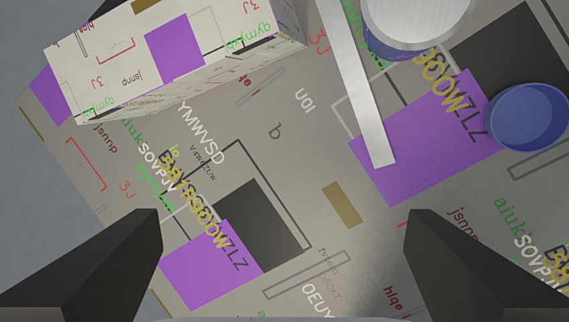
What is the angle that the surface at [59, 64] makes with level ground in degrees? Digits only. 0
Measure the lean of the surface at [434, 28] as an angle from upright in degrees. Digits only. 90
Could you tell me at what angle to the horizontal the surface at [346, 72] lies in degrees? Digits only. 0
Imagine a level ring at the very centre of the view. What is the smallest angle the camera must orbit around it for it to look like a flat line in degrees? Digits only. 71
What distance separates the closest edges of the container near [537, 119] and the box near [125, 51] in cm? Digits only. 17.4
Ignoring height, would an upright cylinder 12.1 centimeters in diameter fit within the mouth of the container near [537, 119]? No
